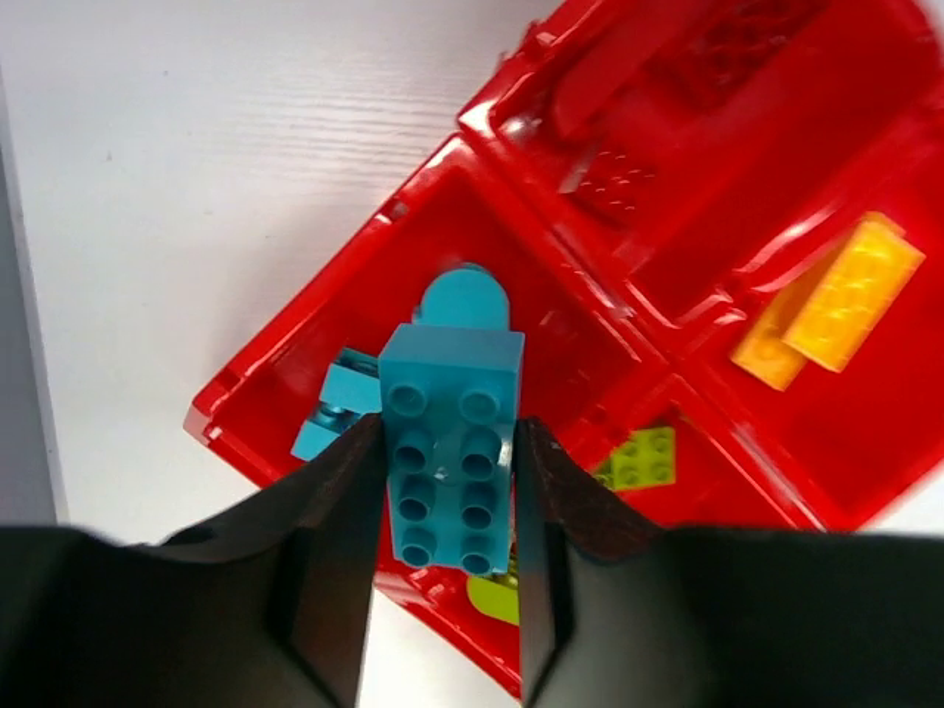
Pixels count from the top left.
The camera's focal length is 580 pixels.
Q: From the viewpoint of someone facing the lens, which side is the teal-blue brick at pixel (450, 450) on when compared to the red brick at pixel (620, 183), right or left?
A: right
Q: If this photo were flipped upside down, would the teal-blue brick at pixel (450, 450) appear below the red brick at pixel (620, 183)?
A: no
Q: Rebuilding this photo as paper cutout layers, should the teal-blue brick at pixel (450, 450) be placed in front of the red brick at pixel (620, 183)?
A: yes
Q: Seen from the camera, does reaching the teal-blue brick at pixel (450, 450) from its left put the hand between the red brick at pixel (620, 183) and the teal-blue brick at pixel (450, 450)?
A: no
